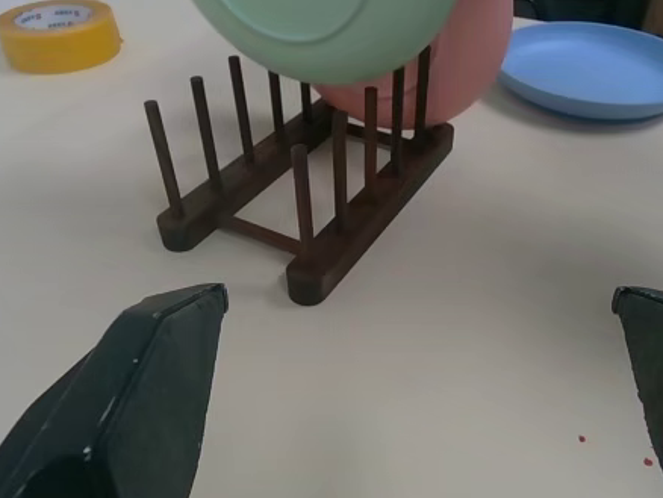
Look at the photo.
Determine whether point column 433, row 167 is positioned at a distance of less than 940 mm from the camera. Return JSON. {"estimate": true}
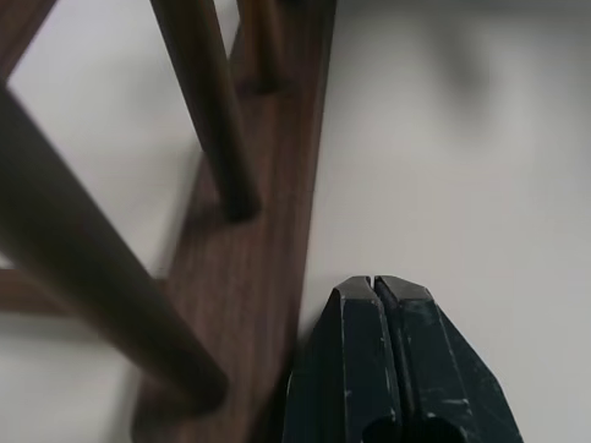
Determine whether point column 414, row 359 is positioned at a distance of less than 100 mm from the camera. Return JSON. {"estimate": true}
